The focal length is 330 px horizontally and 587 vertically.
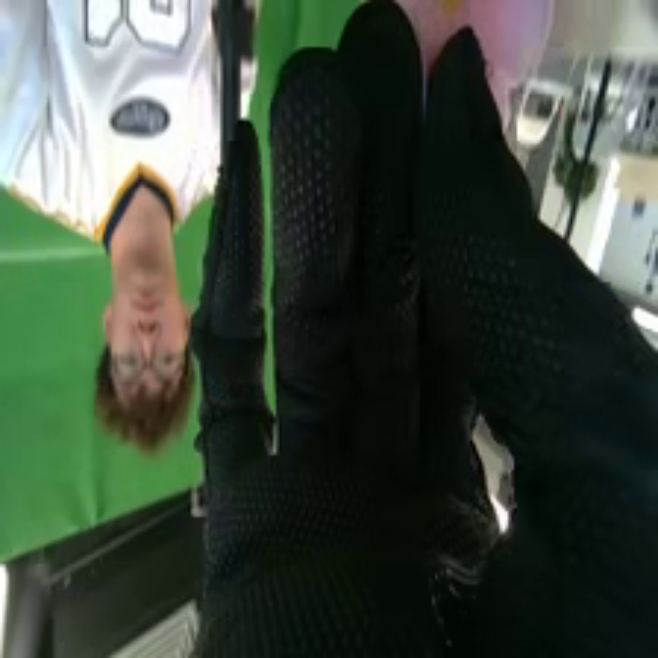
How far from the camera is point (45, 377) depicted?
4.055ft

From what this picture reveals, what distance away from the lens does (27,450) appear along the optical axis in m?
1.241

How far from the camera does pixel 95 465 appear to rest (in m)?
1.408

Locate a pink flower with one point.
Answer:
[509,36]

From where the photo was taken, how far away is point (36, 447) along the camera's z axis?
125.6 centimetres

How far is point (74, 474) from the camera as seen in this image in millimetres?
1359

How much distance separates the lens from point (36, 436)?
1250 millimetres
